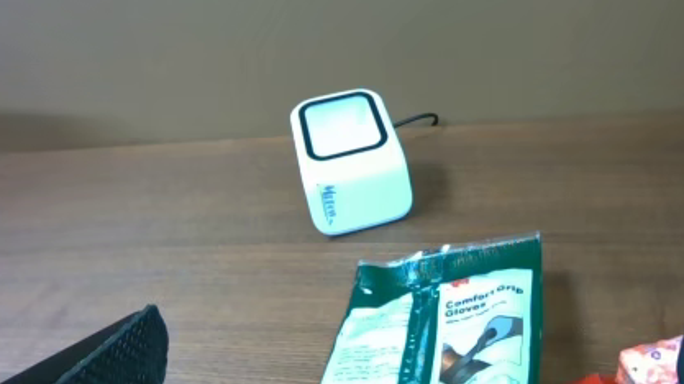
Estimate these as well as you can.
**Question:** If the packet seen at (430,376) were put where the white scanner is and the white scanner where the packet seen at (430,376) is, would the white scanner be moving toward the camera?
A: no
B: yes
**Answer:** B: yes

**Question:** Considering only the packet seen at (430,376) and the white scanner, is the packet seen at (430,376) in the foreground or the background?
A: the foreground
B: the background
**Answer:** A: the foreground

